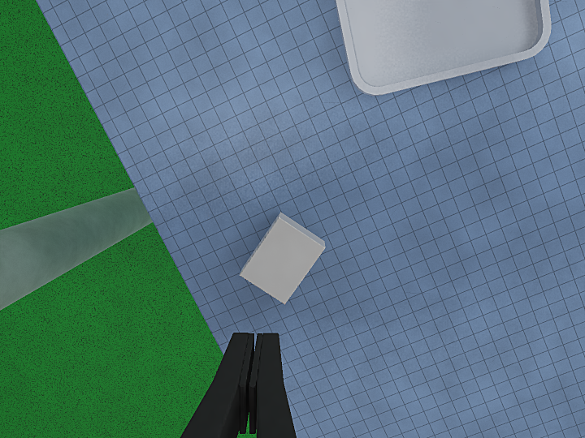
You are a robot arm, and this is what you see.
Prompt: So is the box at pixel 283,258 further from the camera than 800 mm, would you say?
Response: no

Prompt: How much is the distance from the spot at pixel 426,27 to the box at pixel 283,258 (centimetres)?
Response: 24.5 cm

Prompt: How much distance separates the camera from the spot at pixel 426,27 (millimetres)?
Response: 385 mm

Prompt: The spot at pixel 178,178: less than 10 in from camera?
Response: no

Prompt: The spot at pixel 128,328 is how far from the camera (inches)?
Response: 49.1 in

